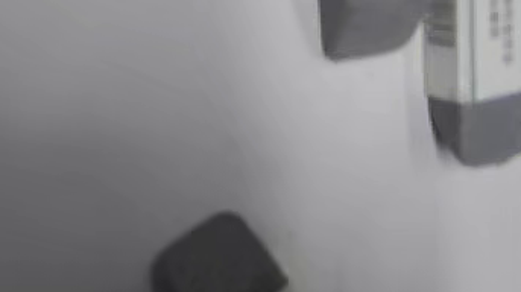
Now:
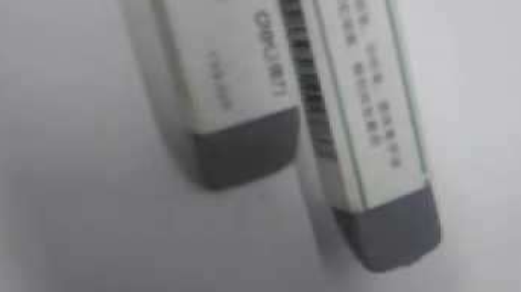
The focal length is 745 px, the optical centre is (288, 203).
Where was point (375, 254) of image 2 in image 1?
[470, 148]
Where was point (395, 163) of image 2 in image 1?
[507, 59]
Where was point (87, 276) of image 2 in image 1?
[198, 127]
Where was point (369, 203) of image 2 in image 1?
[477, 94]
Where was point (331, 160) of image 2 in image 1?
[448, 47]
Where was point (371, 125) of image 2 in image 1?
[493, 16]
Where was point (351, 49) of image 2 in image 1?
out of view
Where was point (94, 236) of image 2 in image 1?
[212, 87]
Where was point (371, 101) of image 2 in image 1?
out of view
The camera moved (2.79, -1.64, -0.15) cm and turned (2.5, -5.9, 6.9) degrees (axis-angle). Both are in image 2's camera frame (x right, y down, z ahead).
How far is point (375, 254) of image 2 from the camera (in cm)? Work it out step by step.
Same point in image 1: (470, 148)
Lens distortion: small
With the camera's turn undone = (470, 148) rotated by (-2.5, 5.9, -6.9) degrees = (547, 153)
Shift in x = 547 − 375 = 172 px
Pixels from centre = 547 − 288 = 259 px
Depth = (focal length × move right − pixels from centre × move ahead) ÷ shift = (745 × 2.79 − 259 × (-0.15)) ÷ 172 = (2078.55 − (-38.85)) ÷ 172 = 2117.4 ÷ 172 = 12.3 cm
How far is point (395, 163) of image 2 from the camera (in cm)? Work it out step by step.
Same point in image 1: (507, 59)
Lens distortion: small
With the camera's turn undone = (507, 59) rotated by (-2.5, 5.9, -6.9) degrees = (573, 57)
Shift in x = 573 − 395 = 178 px
Pixels from centre = 573 − 288 = 285 px
Depth = (focal length × move right − pixels from centre × move ahead) ÷ shift = (745 × 2.79 − 285 × (-0.15)) ÷ 178 = (2078.55 − (-42.75)) ÷ 178 = 2121.3 ÷ 178 = 11.9 cm
